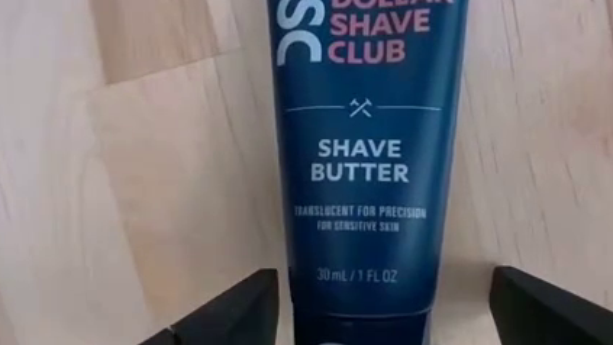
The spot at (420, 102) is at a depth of 0.085 metres.
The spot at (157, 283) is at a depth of 0.122 metres.
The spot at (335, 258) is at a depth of 0.086 metres.
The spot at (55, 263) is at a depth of 0.129 metres.
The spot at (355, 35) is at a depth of 0.086 metres.
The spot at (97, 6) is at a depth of 0.116 metres.
